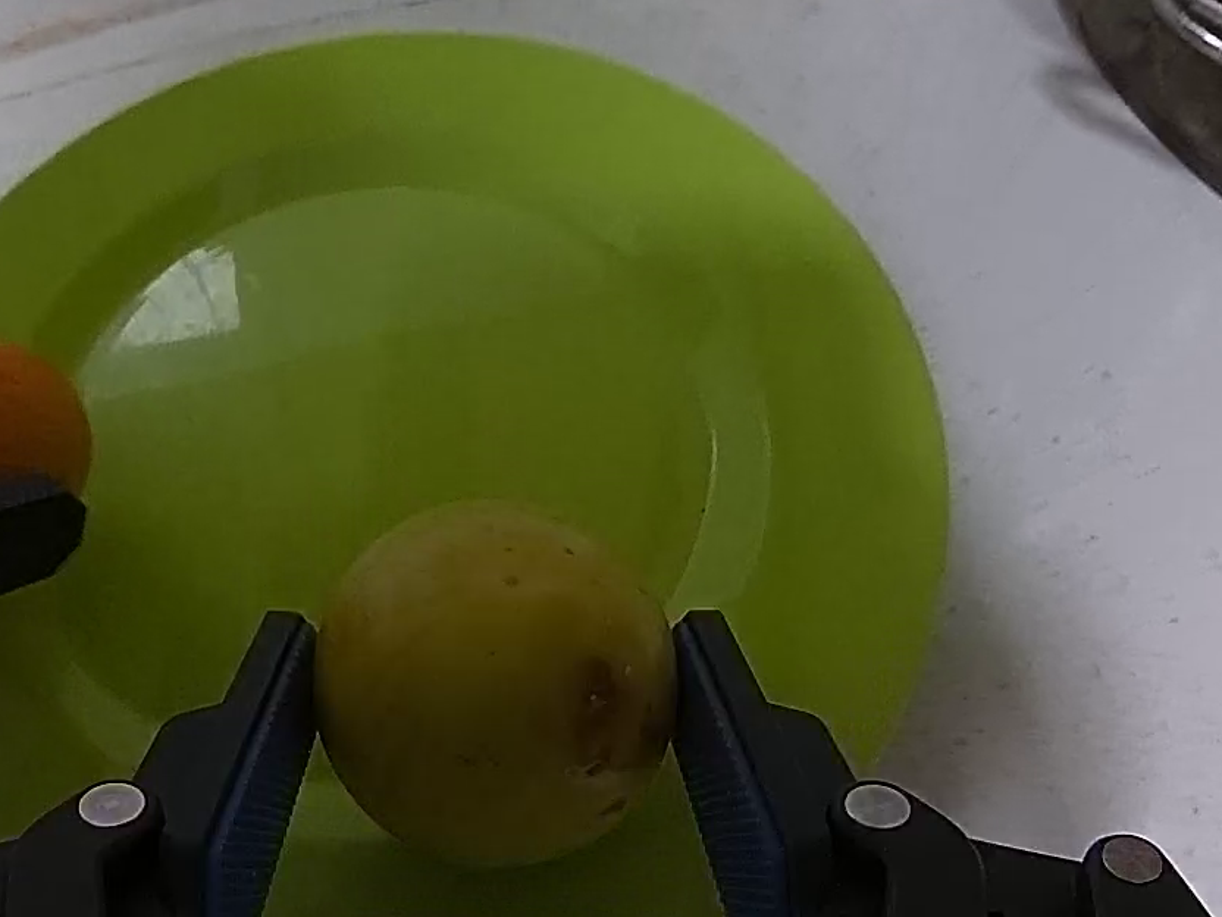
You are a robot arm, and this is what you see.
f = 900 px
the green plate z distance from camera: 19.7 centimeters
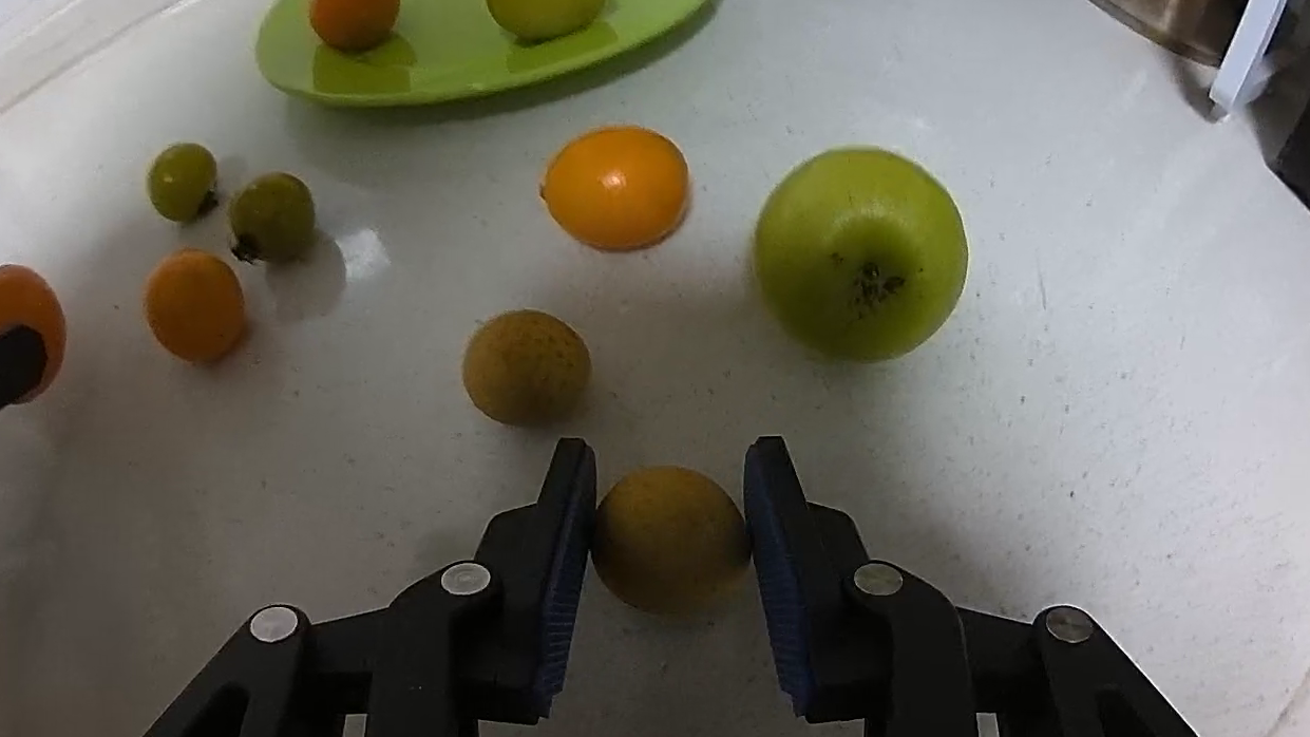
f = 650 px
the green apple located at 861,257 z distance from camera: 12.9 centimeters
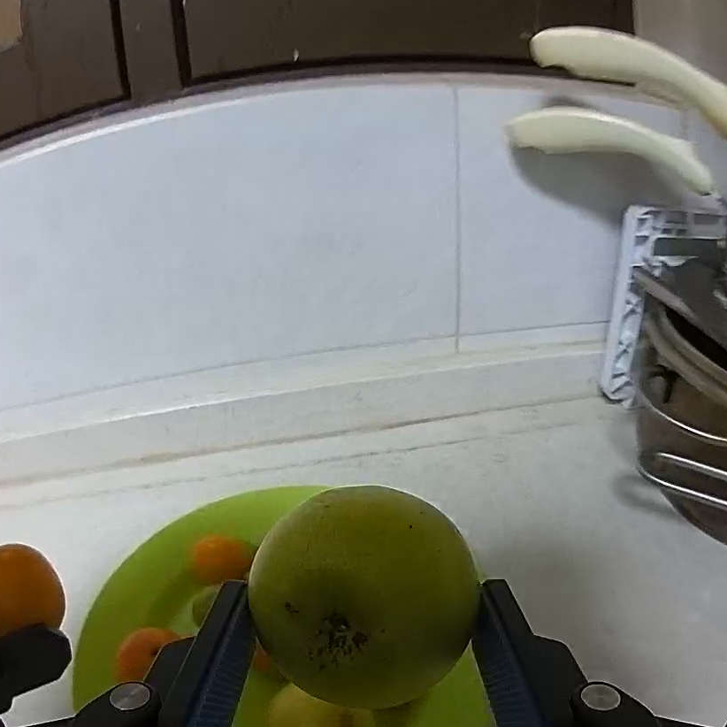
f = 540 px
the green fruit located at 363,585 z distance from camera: 9.9 centimeters
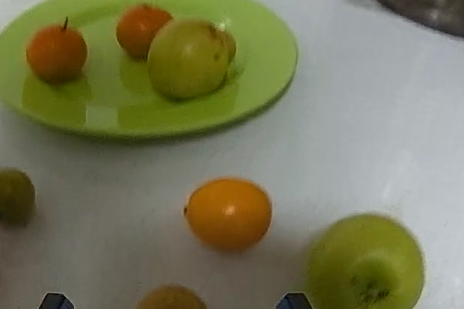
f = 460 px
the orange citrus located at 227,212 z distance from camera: 19.6 centimeters
